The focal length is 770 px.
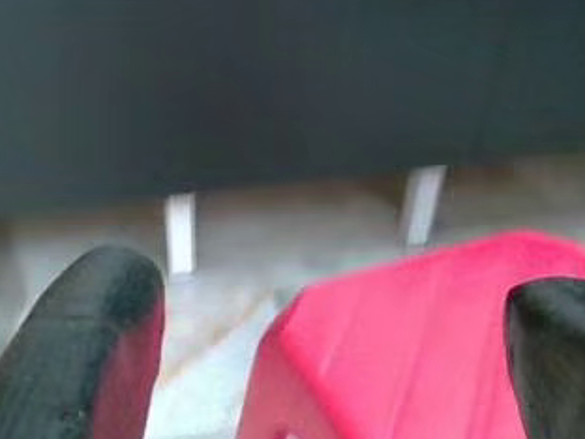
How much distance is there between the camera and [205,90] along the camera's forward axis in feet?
3.048

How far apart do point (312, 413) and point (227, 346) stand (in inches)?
24.93

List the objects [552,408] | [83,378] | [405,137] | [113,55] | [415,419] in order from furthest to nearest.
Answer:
1. [405,137]
2. [113,55]
3. [415,419]
4. [552,408]
5. [83,378]

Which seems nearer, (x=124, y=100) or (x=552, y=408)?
(x=552, y=408)

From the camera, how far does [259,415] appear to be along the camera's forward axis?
0.572 meters

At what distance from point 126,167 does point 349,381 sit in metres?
0.566

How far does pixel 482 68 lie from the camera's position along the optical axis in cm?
102.4

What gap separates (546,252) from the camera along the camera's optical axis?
0.593 metres

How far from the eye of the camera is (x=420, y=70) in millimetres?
998

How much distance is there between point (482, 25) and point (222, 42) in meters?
0.335

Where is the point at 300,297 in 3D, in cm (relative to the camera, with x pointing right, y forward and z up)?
(0.6, 54.2, -5.5)

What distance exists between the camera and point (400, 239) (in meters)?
1.337

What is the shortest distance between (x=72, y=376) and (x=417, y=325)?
1.529 feet

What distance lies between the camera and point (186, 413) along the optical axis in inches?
39.36

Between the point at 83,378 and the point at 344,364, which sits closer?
the point at 83,378

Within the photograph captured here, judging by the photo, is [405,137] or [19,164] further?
[405,137]

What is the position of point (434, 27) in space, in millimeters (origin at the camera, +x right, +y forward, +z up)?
(175, 965, 237)

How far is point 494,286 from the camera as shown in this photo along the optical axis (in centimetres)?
55.4

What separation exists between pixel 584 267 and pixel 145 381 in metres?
0.536

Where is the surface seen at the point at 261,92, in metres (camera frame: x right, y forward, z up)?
(-0.038, 0.952, 0.155)

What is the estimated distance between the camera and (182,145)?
0.962m

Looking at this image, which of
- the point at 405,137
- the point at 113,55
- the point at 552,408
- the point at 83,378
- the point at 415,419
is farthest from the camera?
the point at 405,137

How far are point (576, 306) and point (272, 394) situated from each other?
46.8 cm
